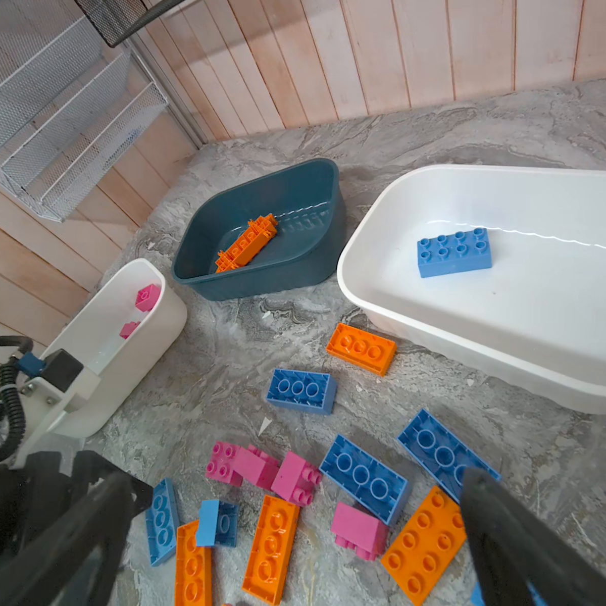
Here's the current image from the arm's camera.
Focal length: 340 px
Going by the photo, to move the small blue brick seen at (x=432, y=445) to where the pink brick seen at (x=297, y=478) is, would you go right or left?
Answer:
Left
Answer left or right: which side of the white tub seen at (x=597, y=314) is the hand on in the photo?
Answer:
Left
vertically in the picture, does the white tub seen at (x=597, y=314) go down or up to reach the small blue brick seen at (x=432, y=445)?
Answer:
Down
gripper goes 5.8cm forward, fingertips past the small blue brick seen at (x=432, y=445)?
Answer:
No
